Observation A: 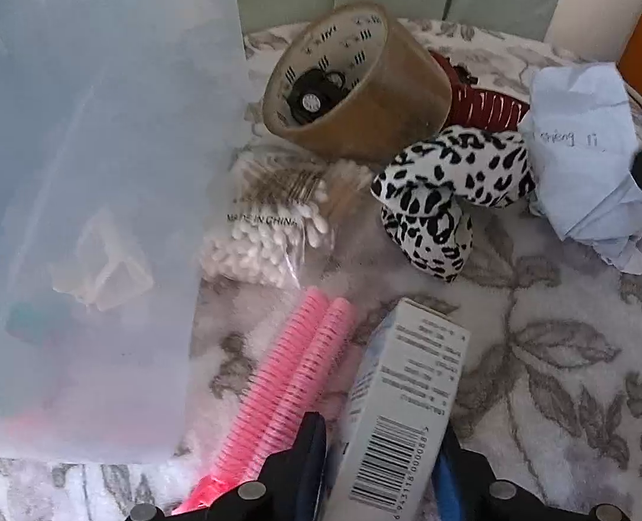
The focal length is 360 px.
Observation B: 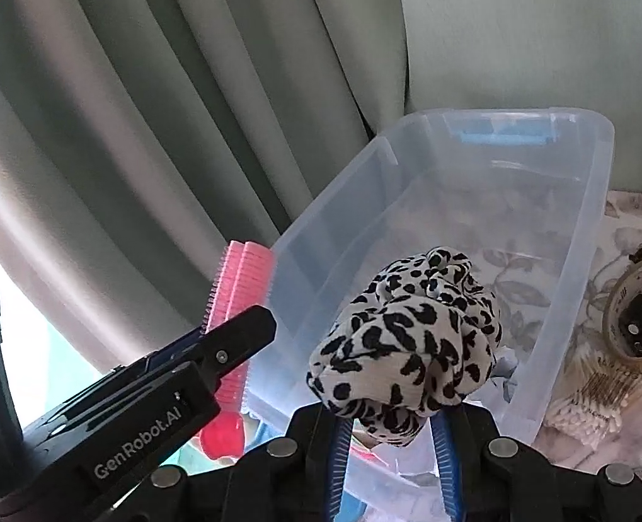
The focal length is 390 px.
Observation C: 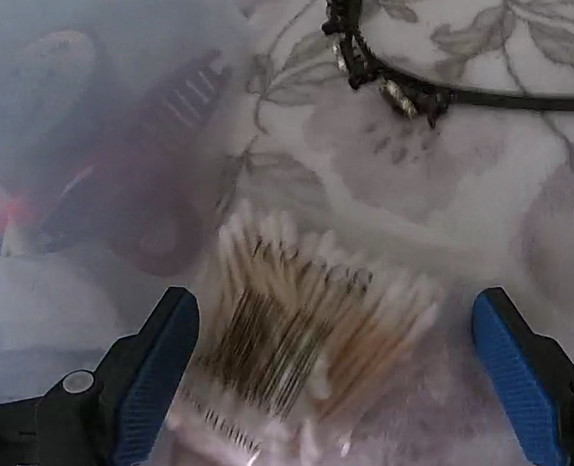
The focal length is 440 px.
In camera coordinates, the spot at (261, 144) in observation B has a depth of 0.40m.
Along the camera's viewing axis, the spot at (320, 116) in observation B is 0.44m out.
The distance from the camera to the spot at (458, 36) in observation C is 0.15m.
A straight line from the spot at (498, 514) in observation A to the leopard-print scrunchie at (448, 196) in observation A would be 0.11m long.
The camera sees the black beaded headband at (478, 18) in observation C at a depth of 0.15m.
